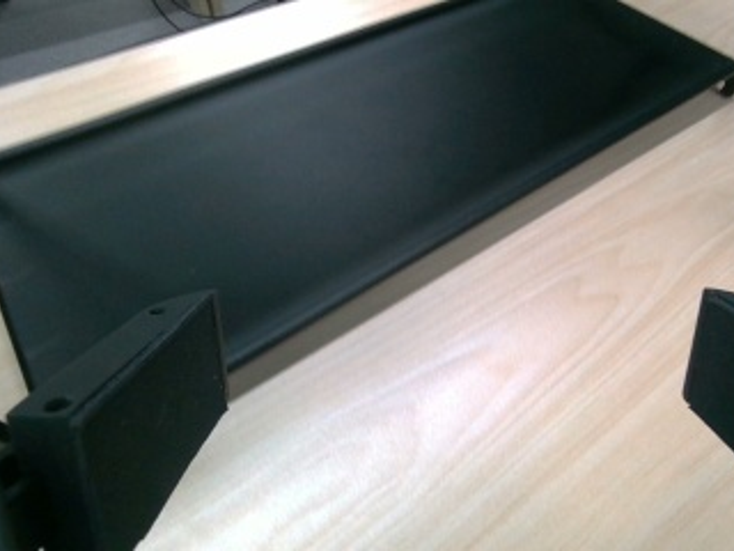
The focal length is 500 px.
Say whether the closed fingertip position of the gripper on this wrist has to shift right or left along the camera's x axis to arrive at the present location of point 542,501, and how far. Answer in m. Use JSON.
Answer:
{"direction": "right", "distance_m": 0.053}

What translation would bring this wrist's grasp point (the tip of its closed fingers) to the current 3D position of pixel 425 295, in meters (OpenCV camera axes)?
(0.012, 0.003, 0.146)

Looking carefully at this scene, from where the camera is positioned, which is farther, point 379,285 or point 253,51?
point 253,51

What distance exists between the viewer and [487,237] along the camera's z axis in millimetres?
279

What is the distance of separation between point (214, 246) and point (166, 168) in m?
0.069

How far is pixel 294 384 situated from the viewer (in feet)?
0.750

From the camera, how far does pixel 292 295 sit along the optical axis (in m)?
0.252

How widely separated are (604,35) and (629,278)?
0.786ft

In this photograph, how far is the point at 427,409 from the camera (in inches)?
8.69

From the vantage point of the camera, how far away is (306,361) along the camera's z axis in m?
0.236

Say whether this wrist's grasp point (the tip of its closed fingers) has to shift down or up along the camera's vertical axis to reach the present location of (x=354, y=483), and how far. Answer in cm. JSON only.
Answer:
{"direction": "down", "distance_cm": 7.7}

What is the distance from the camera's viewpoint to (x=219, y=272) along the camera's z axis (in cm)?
26.1

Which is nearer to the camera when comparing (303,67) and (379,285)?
(379,285)

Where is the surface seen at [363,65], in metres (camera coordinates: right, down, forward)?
(-0.002, -0.152, 0.362)

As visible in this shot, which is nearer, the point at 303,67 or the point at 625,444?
the point at 625,444

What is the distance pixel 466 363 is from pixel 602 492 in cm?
7.8

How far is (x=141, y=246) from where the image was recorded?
0.270 metres

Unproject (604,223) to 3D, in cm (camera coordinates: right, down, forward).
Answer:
(14.0, -3.0, 28.3)

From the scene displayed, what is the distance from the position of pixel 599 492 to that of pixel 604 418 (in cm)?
3.2

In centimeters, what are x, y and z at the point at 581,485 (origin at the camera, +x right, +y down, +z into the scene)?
(9.0, 8.8, 20.0)

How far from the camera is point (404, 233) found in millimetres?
274

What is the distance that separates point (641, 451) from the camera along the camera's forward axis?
0.208 meters

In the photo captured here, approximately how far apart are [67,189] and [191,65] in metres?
0.137

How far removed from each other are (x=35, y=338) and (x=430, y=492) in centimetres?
19.0

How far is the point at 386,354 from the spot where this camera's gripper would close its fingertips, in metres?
0.129
